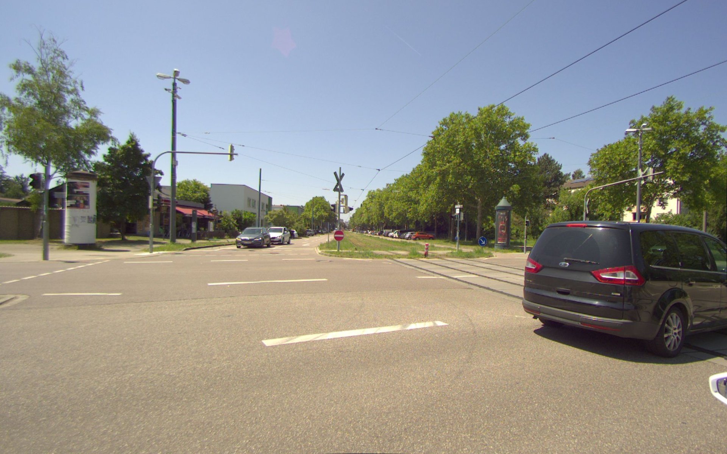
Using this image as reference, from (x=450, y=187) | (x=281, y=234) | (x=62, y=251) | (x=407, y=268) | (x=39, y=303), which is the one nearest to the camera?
(x=39, y=303)

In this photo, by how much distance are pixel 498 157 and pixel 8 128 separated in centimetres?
4338

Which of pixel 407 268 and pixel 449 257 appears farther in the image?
pixel 449 257

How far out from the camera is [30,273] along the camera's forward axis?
32.1 feet

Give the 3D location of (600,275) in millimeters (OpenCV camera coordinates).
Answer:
(2751, 521, 4381)

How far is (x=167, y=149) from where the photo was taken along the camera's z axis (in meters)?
19.6

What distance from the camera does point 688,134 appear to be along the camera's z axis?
113 ft

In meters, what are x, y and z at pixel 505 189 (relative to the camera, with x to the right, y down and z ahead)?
(15.35, -4.24, 41.09)

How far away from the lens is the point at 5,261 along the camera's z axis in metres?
12.1

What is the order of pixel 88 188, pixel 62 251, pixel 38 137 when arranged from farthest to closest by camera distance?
1. pixel 38 137
2. pixel 88 188
3. pixel 62 251

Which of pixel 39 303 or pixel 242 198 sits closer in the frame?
pixel 39 303

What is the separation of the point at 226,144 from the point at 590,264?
67.2 feet

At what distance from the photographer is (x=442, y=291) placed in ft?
28.5

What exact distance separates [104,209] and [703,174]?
5112cm

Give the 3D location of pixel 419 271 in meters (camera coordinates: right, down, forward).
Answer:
(1.85, 1.39, 12.88)

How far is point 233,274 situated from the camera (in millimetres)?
10584

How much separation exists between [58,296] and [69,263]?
22.3 feet

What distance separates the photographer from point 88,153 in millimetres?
26998

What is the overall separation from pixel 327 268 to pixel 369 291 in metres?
4.47

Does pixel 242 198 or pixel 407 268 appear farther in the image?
pixel 242 198

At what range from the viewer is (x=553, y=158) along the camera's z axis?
237ft

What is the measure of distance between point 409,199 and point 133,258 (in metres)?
64.4

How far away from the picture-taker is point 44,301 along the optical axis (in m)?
6.54
